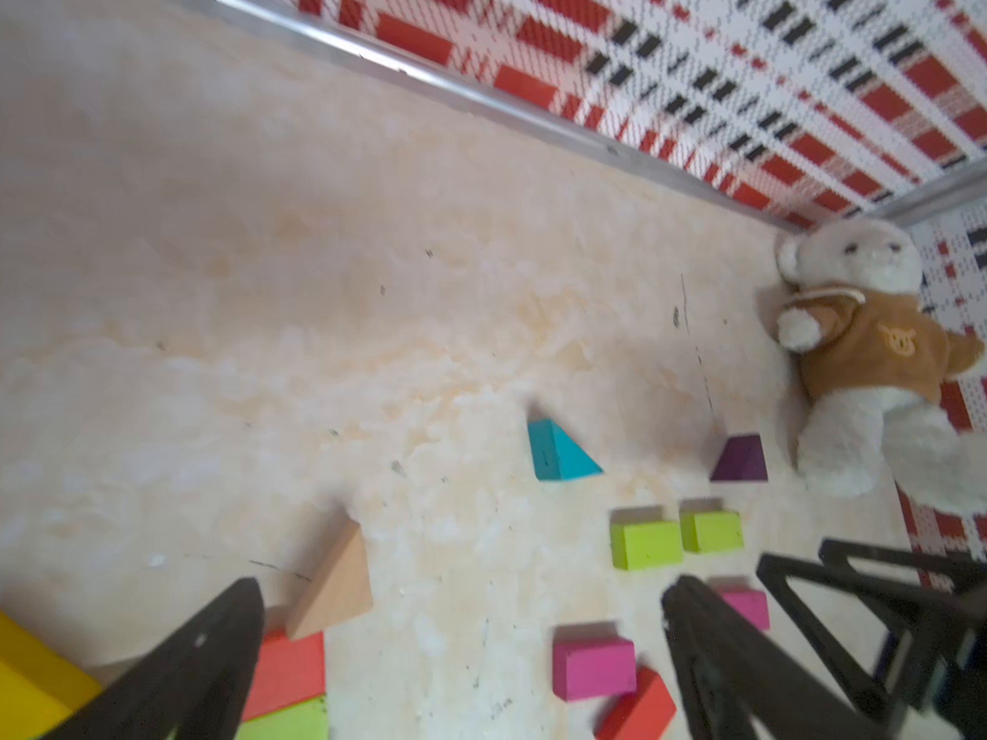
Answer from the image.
What side-to-side motion aligns the claw with the magenta block @ (594, 669)? 3.4 inches to the right
how far to the red wooden block @ (290, 666) from gripper tips in each direction 3.4 inches to the left, 5.0 inches down and 2.3 inches forward
Distance from the end of the fingers to the blue wooden block @ (562, 460), please. About 7.9 inches
Let me know the depth of the magenta block @ (594, 669). About 10.9 inches
